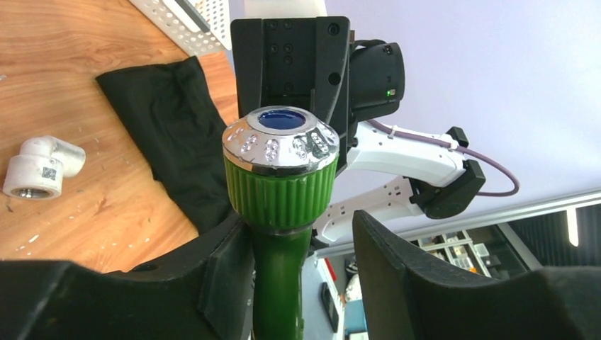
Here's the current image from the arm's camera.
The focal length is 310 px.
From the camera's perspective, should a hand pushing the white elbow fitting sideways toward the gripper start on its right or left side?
left
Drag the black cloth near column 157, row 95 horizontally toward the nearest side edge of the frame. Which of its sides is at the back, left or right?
right
